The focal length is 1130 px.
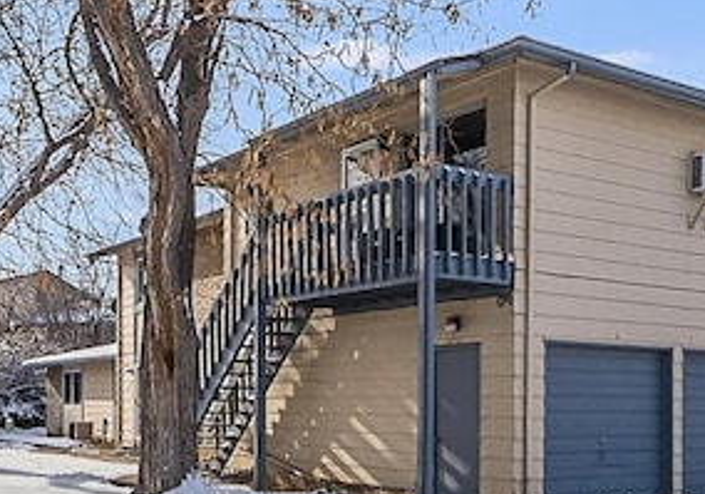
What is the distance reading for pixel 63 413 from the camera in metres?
27.4

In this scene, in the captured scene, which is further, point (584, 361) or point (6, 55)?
point (6, 55)

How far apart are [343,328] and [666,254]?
12.8 feet

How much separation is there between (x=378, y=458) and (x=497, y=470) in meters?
2.30

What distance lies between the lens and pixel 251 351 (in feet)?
47.1

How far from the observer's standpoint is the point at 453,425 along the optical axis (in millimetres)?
11402

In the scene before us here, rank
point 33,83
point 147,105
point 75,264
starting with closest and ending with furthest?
point 147,105 < point 33,83 < point 75,264

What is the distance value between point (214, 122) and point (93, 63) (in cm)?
168

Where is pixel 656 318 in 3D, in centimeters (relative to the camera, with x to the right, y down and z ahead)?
(324, 77, 1178)

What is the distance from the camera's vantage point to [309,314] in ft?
45.1

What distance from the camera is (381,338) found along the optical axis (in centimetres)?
1279

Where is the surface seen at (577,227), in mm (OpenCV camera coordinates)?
(2264, -200, 11212)

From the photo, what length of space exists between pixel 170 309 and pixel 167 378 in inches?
26.2

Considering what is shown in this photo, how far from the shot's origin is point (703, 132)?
1241 centimetres

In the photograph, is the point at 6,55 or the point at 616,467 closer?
the point at 616,467

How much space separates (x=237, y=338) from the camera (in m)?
13.9

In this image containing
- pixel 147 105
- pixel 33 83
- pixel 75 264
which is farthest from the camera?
pixel 75 264

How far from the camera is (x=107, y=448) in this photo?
22.7 m

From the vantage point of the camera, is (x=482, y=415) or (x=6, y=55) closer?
(x=482, y=415)

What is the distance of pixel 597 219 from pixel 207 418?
6.39m

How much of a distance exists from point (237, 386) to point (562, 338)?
5.05m

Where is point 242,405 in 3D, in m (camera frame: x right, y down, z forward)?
(-1.43, 2.08, 14.86)

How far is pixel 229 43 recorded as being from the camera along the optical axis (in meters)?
11.1
